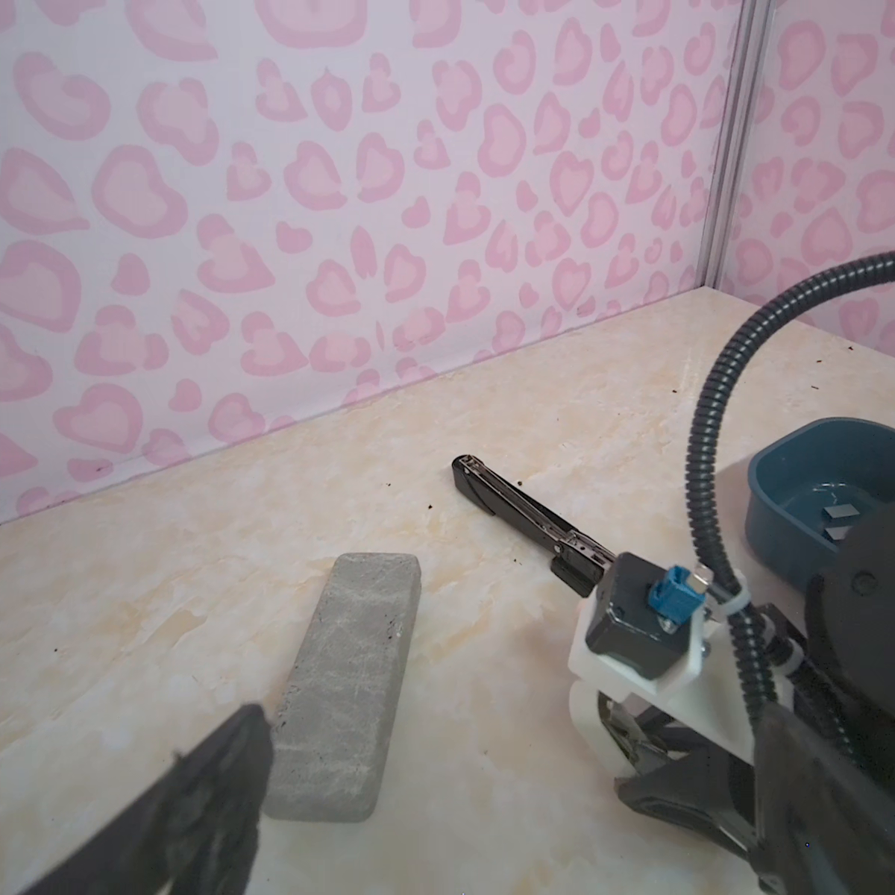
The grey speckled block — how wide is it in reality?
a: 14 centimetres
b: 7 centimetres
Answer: b
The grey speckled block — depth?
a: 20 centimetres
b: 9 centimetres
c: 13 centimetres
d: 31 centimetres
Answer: d
